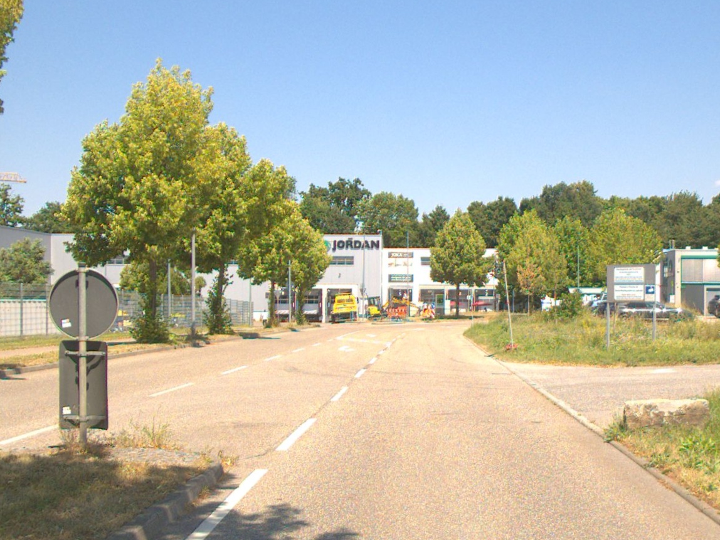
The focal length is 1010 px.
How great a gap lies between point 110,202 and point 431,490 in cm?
2694

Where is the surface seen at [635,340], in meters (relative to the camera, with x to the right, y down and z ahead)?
(7.74, 1.88, 27.96)

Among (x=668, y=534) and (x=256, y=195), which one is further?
(x=256, y=195)

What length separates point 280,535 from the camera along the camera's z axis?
267 inches

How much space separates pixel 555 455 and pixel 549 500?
2609 mm

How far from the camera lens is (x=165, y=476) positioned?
26.6ft

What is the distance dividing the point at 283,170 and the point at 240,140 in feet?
7.58

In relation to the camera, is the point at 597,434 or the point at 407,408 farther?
the point at 407,408

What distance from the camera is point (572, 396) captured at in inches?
699

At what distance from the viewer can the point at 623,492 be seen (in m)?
8.50

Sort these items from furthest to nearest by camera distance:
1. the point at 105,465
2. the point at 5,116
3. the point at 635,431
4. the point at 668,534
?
the point at 5,116
the point at 635,431
the point at 105,465
the point at 668,534

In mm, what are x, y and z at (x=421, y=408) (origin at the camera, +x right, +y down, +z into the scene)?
(950, 2042, 15545)

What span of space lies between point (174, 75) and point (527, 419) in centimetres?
2409

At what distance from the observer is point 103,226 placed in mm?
34089

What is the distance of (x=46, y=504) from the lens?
6.94 metres

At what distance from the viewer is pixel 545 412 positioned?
49.8ft

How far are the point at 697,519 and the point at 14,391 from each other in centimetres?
1353

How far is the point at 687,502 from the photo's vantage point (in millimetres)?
8006

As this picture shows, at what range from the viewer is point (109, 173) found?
33.6m

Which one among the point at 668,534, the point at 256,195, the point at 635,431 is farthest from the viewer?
the point at 256,195

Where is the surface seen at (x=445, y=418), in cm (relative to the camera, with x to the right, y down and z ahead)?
(120, 198, 1409)

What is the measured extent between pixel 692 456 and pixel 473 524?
317 centimetres

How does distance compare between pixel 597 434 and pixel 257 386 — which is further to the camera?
pixel 257 386
